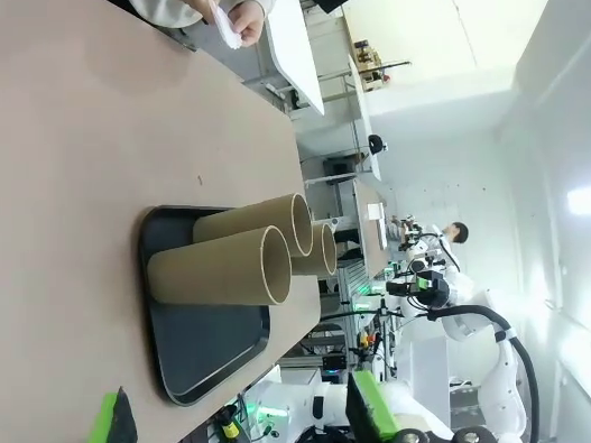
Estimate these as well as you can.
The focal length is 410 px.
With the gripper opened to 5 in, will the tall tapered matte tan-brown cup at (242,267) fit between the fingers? Yes.
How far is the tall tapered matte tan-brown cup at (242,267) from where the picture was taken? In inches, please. 16.2 in.
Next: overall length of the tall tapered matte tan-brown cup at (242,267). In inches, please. 6.6 in.
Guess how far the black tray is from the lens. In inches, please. 22.6 in.
